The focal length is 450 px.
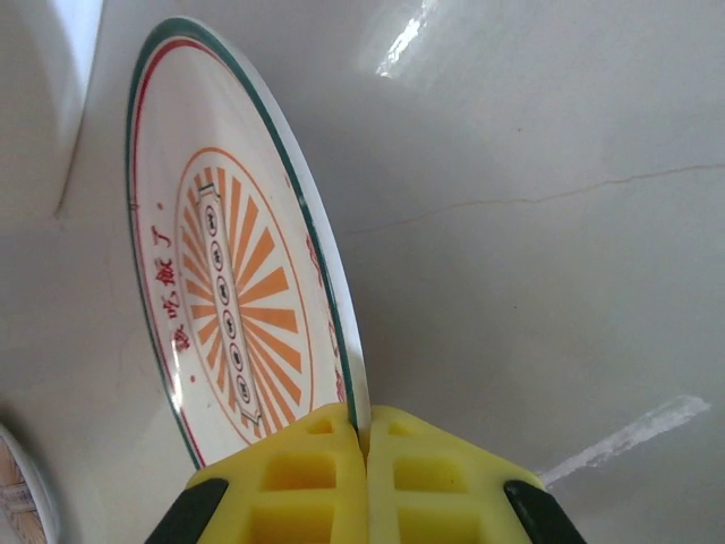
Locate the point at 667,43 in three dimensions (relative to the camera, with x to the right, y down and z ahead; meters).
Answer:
(0.066, -0.049, 0.095)

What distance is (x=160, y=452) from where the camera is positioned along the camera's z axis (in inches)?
9.84

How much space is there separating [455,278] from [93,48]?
0.195 metres

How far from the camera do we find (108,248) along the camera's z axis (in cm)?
23.4

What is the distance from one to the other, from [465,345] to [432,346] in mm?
11

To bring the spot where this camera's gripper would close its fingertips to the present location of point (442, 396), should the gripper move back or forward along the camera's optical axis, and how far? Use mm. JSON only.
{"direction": "forward", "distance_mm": 49}

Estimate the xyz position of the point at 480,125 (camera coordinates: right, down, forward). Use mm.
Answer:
(32, -39, 119)

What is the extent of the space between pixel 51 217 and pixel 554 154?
0.269 meters

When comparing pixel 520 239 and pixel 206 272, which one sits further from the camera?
pixel 206 272

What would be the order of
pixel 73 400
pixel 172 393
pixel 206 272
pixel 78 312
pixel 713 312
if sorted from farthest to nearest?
pixel 73 400 > pixel 78 312 > pixel 172 393 > pixel 206 272 > pixel 713 312

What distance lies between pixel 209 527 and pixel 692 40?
125 mm

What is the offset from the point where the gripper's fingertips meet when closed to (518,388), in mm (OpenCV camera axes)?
(45, 0, 35)

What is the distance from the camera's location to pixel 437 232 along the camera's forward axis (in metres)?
0.132

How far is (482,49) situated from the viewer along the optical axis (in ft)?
0.376

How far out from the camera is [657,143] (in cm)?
9.9

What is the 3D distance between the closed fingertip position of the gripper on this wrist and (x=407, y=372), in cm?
5.6

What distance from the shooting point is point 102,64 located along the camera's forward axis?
203 mm

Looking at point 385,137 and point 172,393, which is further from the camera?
point 172,393

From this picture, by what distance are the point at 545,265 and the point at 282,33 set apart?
0.366 feet

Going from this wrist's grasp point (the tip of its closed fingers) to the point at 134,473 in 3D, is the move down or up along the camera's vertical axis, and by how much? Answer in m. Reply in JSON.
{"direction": "down", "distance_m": 0.091}

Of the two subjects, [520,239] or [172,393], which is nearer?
[520,239]

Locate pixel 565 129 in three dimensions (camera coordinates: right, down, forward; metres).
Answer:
(0.050, -0.035, 0.108)

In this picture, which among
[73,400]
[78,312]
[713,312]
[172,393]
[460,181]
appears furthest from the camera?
[73,400]

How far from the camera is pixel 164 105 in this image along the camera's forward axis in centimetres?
15.5

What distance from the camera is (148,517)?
0.276m

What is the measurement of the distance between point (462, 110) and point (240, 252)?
0.086 m

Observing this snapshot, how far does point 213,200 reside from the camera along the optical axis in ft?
0.518
